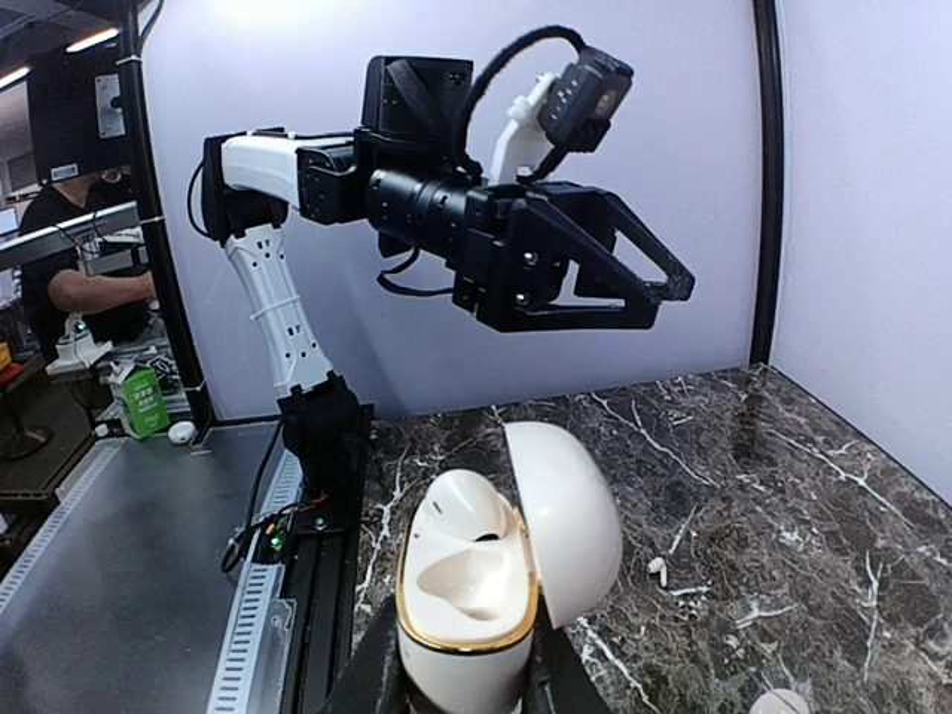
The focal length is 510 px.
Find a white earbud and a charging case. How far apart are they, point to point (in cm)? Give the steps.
White earbud: pixel (464, 506), depth ≈ 9.2 cm
Charging case: pixel (478, 561), depth ≈ 8.2 cm
Gap in the image plane ≈ 0.7 cm
Depth gap = 9.2 − 8.2 = 1.0 cm
Straight-line distance = √(gap in the image plane² + depth gap²) = √(0.7² + 1.0²) = 1.2 cm
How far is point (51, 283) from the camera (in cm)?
91.9
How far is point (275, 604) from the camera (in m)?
0.443
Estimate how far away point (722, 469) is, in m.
0.574
